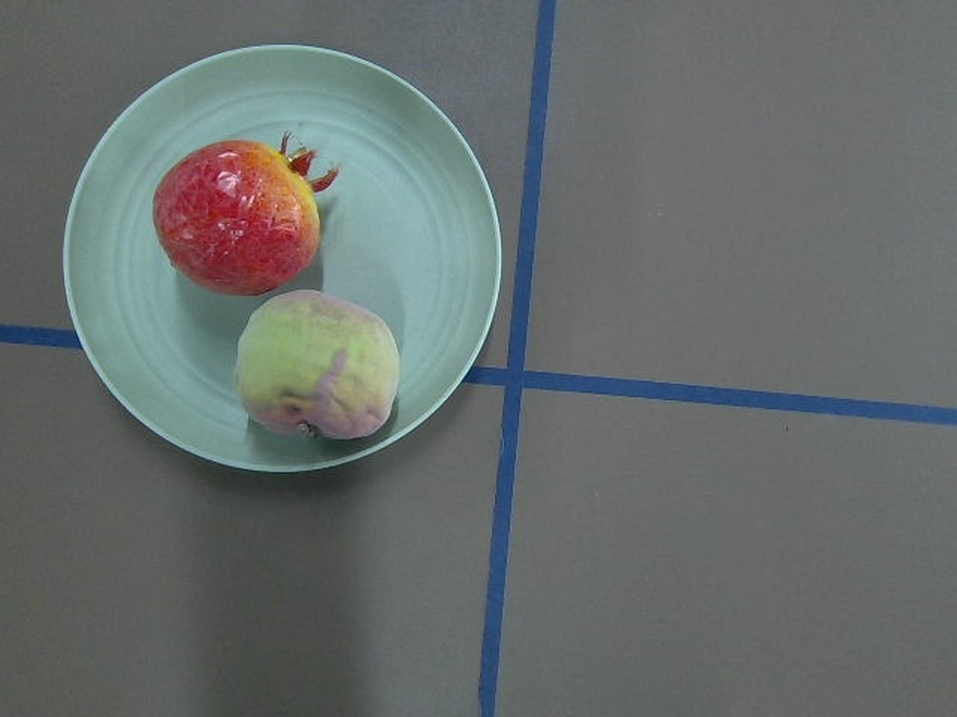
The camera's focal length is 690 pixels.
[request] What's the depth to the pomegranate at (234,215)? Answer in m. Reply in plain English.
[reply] The distance between the lens and the pomegranate at (234,215) is 0.32 meters.
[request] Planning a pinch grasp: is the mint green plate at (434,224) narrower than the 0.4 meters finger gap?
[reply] yep
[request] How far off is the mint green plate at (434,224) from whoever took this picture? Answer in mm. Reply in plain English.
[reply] The depth of the mint green plate at (434,224) is 389 millimeters.
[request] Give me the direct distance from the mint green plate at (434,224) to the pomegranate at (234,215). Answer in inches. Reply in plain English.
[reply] The vector from the mint green plate at (434,224) to the pomegranate at (234,215) has a length of 4 inches.
